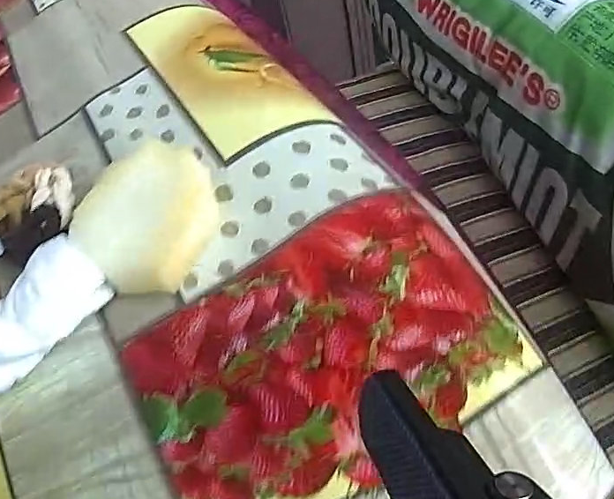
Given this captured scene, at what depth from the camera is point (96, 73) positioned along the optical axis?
12.86 inches

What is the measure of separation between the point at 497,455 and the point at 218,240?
0.151 metres

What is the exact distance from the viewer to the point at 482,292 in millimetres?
220

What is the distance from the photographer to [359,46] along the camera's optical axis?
122.5 centimetres

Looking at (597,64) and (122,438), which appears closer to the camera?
(122,438)

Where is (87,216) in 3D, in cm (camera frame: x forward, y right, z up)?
(23.1, -9.8, 1.5)

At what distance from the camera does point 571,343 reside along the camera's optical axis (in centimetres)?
37.7

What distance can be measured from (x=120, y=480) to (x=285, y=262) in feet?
0.371

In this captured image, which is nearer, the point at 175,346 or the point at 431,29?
the point at 175,346

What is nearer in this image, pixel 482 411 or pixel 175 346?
pixel 482 411

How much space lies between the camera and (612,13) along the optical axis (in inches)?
12.56

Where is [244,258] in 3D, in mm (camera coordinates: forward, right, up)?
(237, -27, -4)

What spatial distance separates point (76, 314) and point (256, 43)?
0.723 ft

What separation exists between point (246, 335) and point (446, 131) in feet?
1.228

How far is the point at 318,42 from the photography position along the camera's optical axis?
117.3 centimetres

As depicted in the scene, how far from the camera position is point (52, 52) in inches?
13.98

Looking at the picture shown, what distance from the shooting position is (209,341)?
22.0 cm
